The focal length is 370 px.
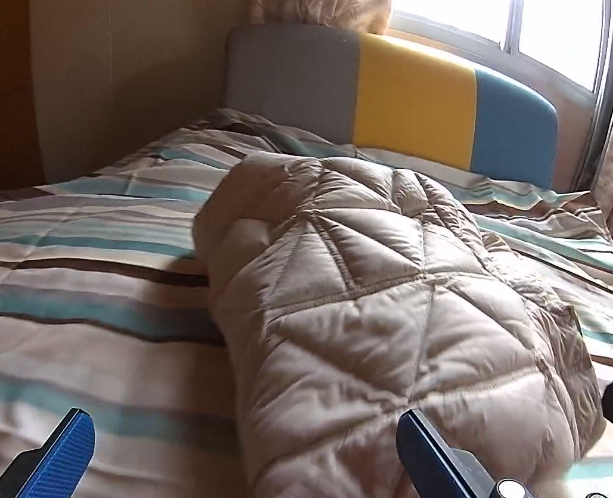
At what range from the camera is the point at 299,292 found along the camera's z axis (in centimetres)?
21.8

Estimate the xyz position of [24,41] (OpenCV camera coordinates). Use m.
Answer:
(-1.120, -0.974, 1.038)

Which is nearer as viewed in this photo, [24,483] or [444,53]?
[24,483]

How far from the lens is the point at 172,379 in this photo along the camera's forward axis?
0.251 meters

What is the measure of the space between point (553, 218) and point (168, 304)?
1.084m

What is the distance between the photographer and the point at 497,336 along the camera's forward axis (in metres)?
0.187

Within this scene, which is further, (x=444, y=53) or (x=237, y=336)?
(x=444, y=53)

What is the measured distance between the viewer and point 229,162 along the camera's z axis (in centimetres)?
75.6

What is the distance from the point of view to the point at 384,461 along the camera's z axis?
141mm

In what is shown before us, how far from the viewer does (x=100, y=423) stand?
20.3cm

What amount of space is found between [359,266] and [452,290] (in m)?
0.061

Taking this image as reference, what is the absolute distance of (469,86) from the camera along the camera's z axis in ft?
3.228

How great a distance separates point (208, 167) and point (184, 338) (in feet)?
1.625

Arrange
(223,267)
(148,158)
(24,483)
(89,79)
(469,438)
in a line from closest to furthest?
(24,483) → (469,438) → (223,267) → (148,158) → (89,79)

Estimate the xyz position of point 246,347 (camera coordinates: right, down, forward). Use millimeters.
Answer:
(-35, 58, 209)

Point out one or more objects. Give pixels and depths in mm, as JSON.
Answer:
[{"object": "striped bed", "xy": [8, 294], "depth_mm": 289}, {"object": "beige quilted puffer jacket", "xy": [383, 318], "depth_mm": 194}]

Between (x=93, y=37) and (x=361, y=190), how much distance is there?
4.755 feet

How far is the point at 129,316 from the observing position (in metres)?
0.298
